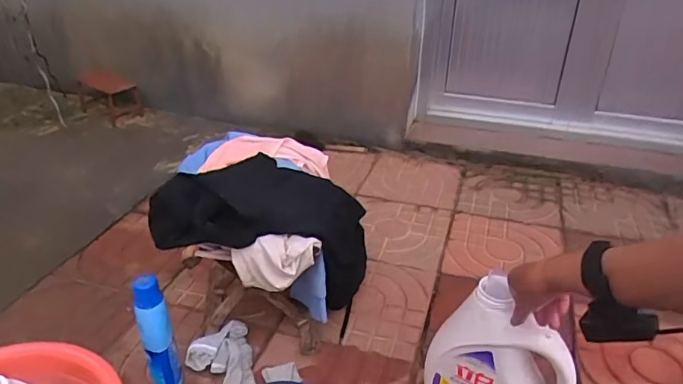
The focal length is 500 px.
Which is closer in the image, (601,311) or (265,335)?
(601,311)

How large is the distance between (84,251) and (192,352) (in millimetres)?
511

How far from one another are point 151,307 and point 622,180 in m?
1.41

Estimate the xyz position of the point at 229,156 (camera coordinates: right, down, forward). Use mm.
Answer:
(-215, -68, 966)

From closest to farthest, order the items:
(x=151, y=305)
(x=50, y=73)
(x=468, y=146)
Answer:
(x=151, y=305)
(x=468, y=146)
(x=50, y=73)

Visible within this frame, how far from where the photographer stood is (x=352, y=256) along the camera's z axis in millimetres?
1020

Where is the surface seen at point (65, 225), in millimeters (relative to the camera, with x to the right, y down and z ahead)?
(-717, 86, 1302)

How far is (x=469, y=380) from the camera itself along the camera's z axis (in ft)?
2.49

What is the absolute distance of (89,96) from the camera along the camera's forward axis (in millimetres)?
1951

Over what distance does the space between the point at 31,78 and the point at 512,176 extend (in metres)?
1.75

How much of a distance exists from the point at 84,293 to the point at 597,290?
1.05 m

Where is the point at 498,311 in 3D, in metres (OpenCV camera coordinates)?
(0.222, 0.169, 0.708)

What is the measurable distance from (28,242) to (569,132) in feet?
5.41

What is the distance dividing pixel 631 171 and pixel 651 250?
1.133 feet

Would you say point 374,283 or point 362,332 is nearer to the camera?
point 362,332

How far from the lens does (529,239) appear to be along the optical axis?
136.0cm

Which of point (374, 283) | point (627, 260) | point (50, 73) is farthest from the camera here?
point (50, 73)

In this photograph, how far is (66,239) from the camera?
1.26m

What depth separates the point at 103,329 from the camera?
1047 millimetres

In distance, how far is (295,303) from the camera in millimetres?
1044

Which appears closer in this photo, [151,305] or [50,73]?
[151,305]

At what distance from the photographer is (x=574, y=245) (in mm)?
1294

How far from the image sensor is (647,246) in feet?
4.33
